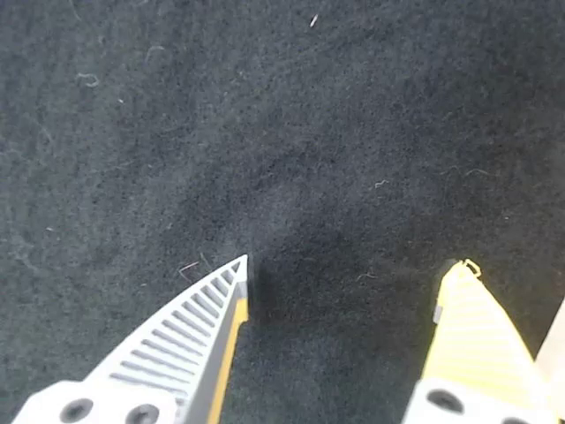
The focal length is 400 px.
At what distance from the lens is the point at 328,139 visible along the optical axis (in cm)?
12.3

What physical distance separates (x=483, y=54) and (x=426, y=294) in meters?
0.075

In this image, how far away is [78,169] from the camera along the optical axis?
4.83 inches

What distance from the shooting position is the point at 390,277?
0.417 ft

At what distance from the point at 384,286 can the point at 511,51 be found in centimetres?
8.0

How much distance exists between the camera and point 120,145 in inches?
4.80

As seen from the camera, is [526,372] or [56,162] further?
[56,162]

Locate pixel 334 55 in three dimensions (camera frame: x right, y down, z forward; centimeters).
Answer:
(1.8, -4.5, 12.0)

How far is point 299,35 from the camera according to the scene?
0.391ft

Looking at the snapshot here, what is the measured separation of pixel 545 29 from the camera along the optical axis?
11.8cm

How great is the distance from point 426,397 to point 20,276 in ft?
0.397

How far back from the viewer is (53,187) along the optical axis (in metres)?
0.123

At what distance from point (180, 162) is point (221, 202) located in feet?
0.057

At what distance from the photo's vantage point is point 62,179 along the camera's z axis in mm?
123

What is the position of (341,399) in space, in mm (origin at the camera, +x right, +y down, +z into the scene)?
(22, 63, 132)

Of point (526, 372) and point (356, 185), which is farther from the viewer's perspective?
point (356, 185)

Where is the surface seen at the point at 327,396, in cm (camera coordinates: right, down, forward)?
(1.8, 6.2, 13.2)

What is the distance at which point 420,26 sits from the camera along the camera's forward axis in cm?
11.9

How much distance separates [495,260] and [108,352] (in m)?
0.127

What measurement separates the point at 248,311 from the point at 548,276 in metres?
0.096
